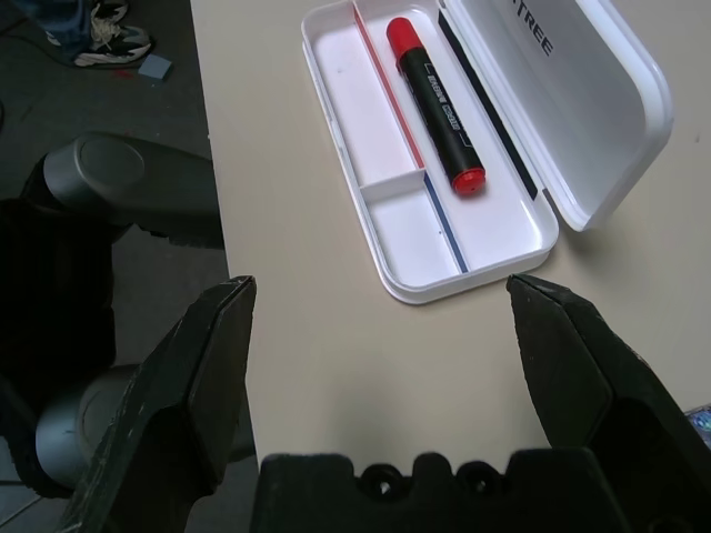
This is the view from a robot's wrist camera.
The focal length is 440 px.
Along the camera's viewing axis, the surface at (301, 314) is 21.8 cm out.
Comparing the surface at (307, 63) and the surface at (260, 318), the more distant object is the surface at (307, 63).
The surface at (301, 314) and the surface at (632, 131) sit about 15.5 cm from each other.
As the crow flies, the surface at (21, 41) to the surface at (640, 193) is 197.3 cm.
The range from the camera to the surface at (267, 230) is 23.9 cm.
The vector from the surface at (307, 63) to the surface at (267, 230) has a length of 12.1 cm.
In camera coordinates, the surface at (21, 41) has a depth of 151.2 cm.
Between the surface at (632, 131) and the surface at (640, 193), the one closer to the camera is the surface at (632, 131).
